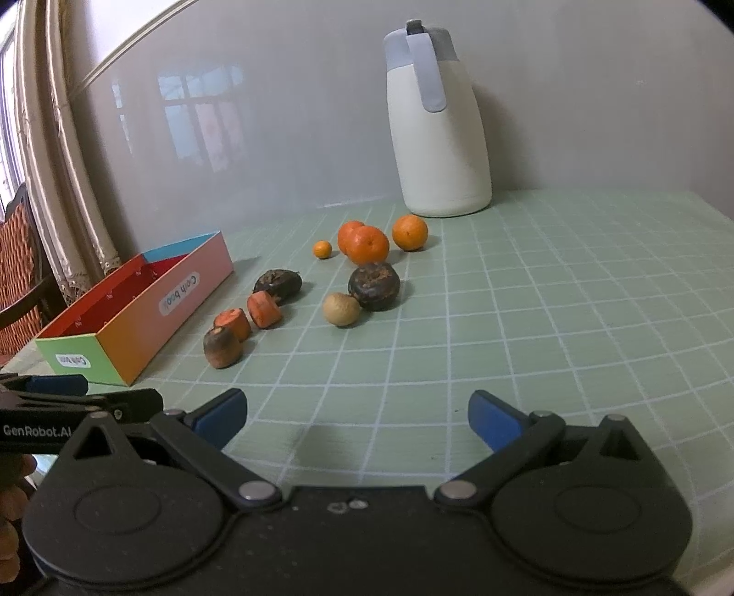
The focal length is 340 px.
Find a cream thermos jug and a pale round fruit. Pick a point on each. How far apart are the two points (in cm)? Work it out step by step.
Cream thermos jug: at (439, 146), depth ≈ 37.3 cm
Pale round fruit: at (340, 307), depth ≈ 24.5 cm
Difference in the image plane ≈ 22.9 cm
Depth difference = 37.3 - 24.5 = 12.8 cm
Distance = sqrt(difference in the image plane^2 + depth difference^2) = sqrt(22.9^2 + 12.8^2) = 26.2 cm
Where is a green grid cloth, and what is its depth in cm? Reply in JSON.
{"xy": [585, 307], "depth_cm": 20.6}
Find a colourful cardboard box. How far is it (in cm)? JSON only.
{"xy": [108, 336], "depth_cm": 23.1}
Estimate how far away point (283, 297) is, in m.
0.309
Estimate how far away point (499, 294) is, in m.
0.247
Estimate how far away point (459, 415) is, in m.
0.161
